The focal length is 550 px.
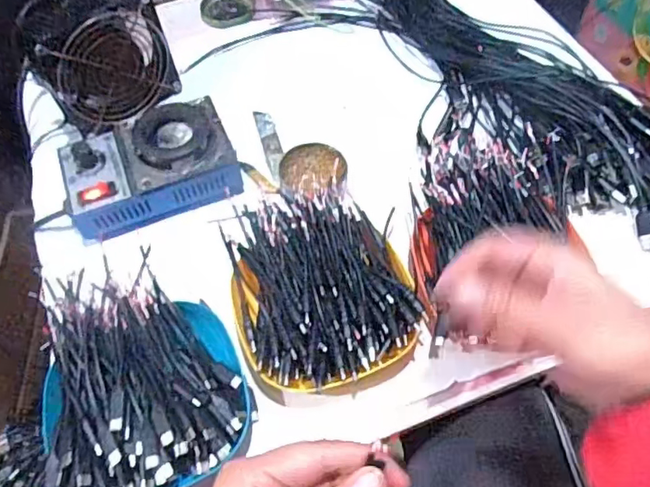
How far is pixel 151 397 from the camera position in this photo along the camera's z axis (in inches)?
14.71

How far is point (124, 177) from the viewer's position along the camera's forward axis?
496mm

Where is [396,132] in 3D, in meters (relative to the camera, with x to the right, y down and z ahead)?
(0.072, -0.112, 0.556)

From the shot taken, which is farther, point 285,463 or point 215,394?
point 215,394

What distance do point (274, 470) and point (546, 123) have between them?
41.7 cm

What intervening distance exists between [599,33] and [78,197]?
90.1 cm

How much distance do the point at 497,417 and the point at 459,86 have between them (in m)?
0.336

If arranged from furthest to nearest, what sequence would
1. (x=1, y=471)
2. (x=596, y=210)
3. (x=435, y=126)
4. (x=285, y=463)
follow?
1. (x=1, y=471)
2. (x=435, y=126)
3. (x=596, y=210)
4. (x=285, y=463)

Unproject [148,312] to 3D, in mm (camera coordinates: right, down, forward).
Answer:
(-133, 52, 418)

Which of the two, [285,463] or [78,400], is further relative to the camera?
[78,400]

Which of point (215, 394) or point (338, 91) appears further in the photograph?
point (338, 91)

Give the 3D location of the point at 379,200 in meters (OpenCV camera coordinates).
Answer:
(0.049, -0.038, 0.489)

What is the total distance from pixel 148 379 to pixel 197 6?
48.2 cm

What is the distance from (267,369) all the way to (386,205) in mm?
178

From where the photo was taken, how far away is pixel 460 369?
0.418 metres

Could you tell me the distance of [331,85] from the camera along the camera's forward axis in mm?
606

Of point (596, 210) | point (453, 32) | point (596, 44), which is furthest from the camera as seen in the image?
point (596, 44)

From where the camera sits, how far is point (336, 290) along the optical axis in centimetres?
41.5

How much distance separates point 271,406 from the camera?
41.4 cm

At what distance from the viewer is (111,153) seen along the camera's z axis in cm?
50.9

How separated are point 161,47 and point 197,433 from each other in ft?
1.281

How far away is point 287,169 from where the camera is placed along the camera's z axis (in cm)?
50.9

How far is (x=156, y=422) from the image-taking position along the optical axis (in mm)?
361
